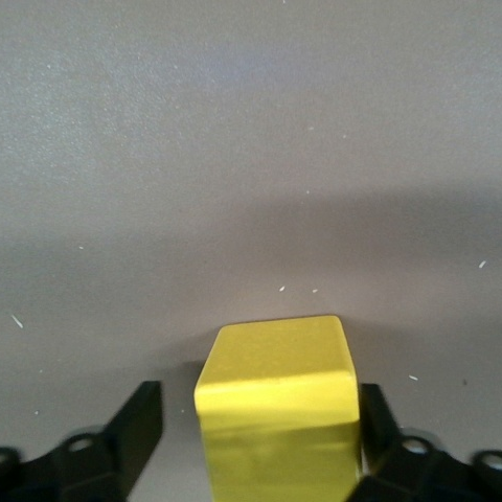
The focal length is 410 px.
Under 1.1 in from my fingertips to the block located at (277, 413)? Nope.
